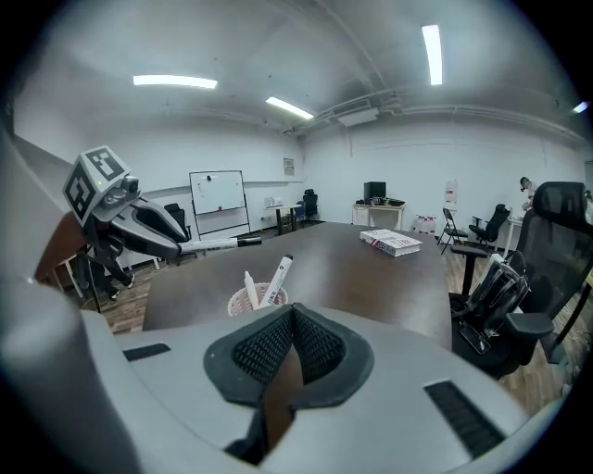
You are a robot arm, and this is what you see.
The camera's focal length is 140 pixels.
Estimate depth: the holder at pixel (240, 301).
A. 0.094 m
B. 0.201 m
B
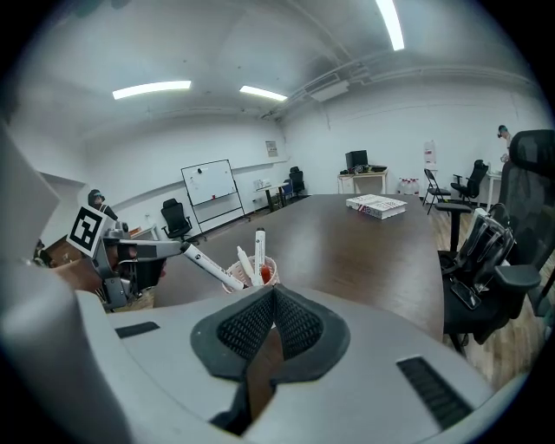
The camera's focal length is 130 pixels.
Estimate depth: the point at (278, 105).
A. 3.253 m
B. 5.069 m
A
